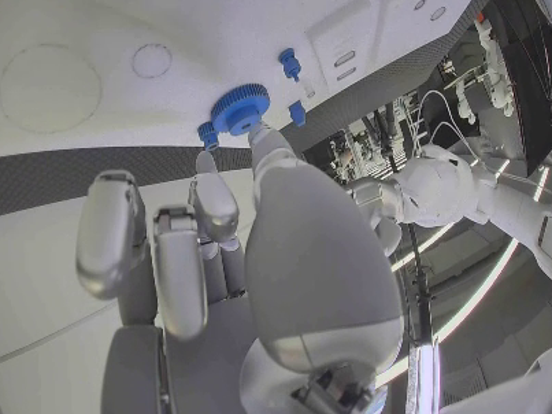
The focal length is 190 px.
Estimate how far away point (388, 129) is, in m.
0.660
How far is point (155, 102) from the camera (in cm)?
11.9
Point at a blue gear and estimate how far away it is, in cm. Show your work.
Position in the image: (237, 111)
Edges: (216, 130), (264, 87)
Apparent size = √((264 − 216)² + (130 − 87)²) = 64 px
Real size ≈ 5.9 cm
Distance = focal length × real size ÷ apparent size = 190 × 5.9 ÷ 64 = 17.5 cm
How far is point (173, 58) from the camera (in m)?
0.093
